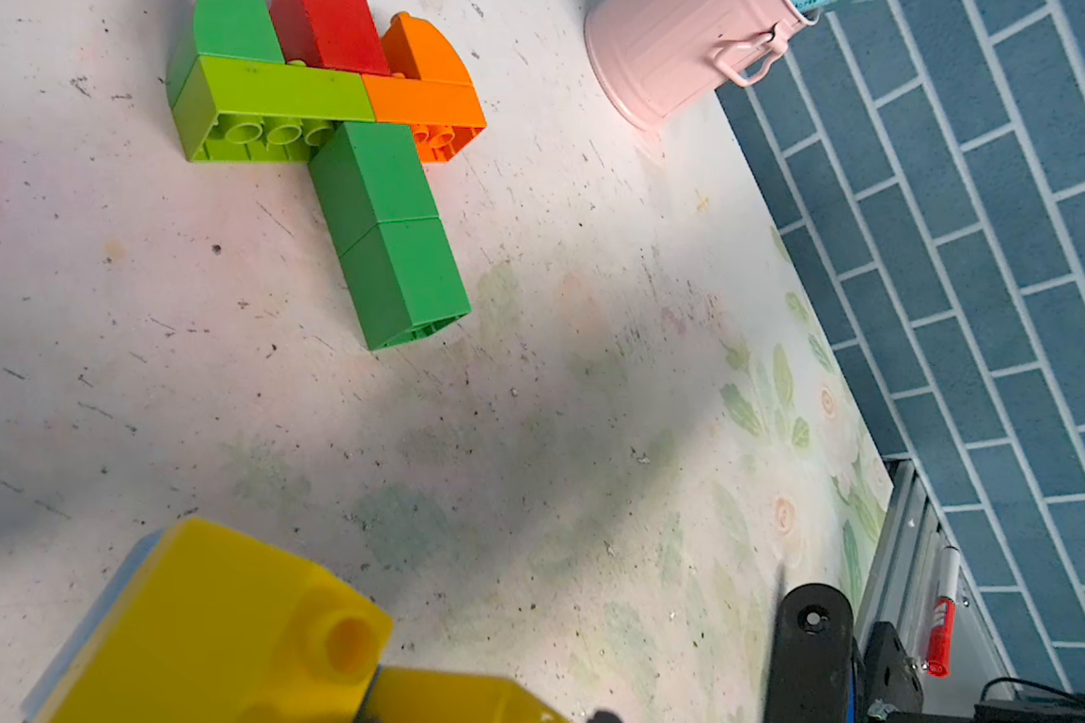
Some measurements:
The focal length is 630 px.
For the pink cup and the green brick located at (403, 275), which is farther from the camera? pink cup
If I'm looking through this camera, how far away is the yellow brick located at (209, 691) in inches? Just the number. 3.0
I'd like to know the width of the green brick located at (403, 275). In inches, please. Just the number. 1.7
How far is the pink cup located at (698, 13) located from the yellow brick located at (209, 691) in inches? Just the number. 16.6
